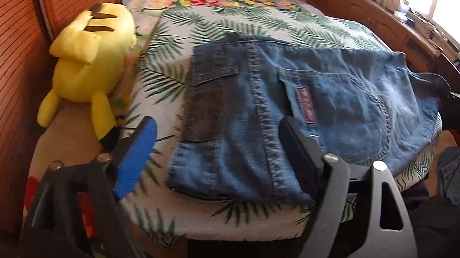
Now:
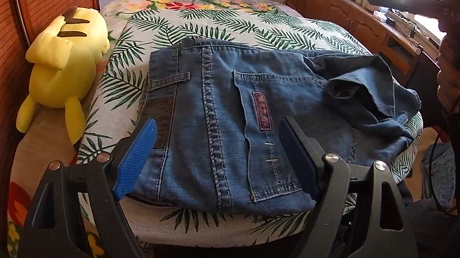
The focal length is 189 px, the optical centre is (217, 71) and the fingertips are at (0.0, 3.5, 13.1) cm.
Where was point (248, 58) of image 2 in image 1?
[290, 54]
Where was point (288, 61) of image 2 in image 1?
[326, 58]
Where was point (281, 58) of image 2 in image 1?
[319, 54]
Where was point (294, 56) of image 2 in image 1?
[331, 53]
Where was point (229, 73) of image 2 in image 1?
[273, 68]
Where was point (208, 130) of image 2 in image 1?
[260, 122]
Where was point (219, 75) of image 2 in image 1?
[265, 69]
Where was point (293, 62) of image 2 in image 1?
[330, 59]
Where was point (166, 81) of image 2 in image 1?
[212, 75]
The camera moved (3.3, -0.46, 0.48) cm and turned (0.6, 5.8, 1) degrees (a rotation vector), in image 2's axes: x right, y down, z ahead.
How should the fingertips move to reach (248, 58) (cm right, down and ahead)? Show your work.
Same point in image 1: (290, 54)
Lens distortion: too large to triangulate
Estimated depth ≈ 25.5 cm
Right of the camera = (x - centre x) * depth / focal length = (248 - 217) * 25.5 / 189 = 4.2 cm
Down from the camera = (y - centre y) * depth / focal length = (58 - 71) * 25.5 / 189 = -1.8 cm
From the fingertips = (right, down, depth) - fingertips = (4.2, -1.8, 25.5) - (0.0, 3.5, 13.1) = (4.2, -5.3, 12.4) cm
Between the fingers? no
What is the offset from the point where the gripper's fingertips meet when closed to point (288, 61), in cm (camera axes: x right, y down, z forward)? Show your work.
Same point in image 1: (326, 58)
Lens distortion: too large to triangulate
Estimated depth ≈ 25.9 cm
Right of the camera ≈ 10.3 cm
Down from the camera ≈ -1.5 cm
From the fingertips = (right, down, depth) - fingertips = (10.3, -1.5, 25.9) - (0.0, 3.5, 13.1) = (10.3, -5.0, 12.8) cm
Between the fingers? no
